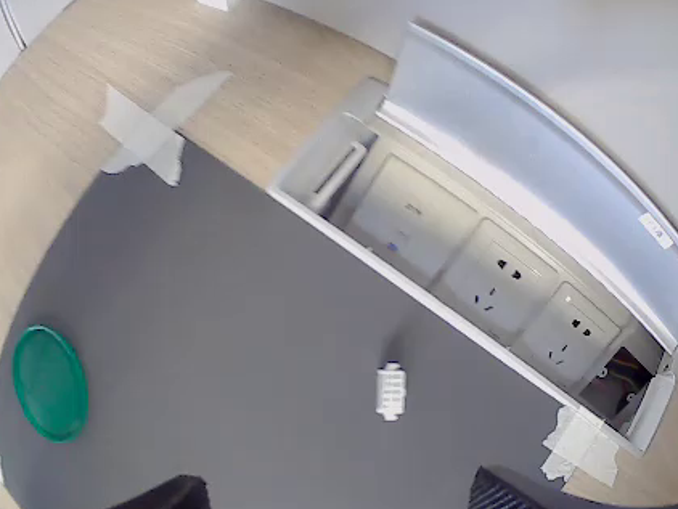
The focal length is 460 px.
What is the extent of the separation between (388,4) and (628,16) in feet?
0.524

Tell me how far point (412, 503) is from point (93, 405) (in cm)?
20.9

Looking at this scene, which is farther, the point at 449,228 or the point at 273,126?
the point at 449,228

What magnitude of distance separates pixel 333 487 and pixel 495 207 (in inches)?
9.78

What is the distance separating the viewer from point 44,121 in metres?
0.293

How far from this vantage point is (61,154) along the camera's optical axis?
0.283m

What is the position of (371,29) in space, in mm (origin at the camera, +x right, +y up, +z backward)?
(21, 152, -270)

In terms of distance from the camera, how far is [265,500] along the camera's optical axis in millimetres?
223

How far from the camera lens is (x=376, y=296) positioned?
0.258m

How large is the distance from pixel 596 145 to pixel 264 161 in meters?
0.208

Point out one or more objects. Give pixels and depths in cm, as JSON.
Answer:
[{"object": "terminal", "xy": [389, 392], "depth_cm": 23.0}, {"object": "green lid", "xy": [50, 381], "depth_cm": 23.2}]

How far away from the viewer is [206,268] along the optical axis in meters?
0.260

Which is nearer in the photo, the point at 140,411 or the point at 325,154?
the point at 140,411

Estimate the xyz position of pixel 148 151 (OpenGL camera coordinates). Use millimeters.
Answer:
(-133, 71, -282)

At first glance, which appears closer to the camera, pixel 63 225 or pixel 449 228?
pixel 63 225

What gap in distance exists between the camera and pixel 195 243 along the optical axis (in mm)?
264

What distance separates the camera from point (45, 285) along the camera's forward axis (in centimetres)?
25.3

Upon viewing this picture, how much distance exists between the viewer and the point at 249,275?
0.260 m
